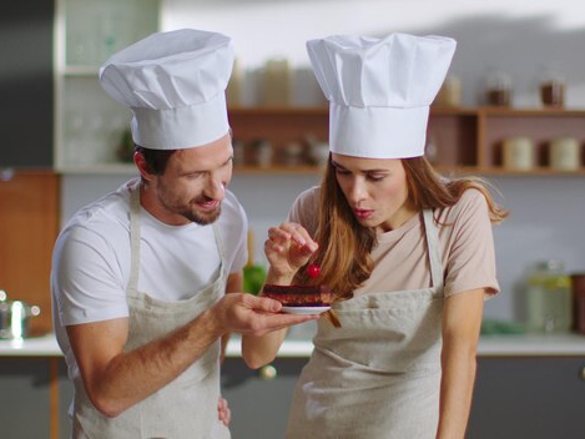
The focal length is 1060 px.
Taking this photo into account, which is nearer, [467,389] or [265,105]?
[467,389]

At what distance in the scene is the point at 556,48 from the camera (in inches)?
175

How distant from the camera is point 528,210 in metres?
4.48

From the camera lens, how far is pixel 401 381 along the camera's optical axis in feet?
7.38

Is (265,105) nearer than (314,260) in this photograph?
No

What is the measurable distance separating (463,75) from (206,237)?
2.42 metres

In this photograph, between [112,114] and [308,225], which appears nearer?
[308,225]

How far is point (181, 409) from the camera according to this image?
222 centimetres

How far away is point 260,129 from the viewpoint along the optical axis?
4393 mm

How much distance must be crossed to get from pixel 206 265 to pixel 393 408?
0.50 m

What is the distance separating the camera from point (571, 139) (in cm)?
430

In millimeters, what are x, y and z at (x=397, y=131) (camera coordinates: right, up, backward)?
(214, 179, -2168)

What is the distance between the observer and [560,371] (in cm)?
383

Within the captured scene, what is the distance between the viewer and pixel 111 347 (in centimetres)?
207

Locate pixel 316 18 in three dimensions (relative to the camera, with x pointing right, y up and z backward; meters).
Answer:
(0.10, 0.84, -4.40)

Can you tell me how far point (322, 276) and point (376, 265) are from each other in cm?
12

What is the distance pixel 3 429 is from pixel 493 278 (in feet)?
7.60

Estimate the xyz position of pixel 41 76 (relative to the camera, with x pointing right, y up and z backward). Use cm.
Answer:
(-97, 55, -407)

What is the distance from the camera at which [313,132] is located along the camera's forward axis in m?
4.40

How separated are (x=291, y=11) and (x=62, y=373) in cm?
175

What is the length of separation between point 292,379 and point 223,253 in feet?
5.07
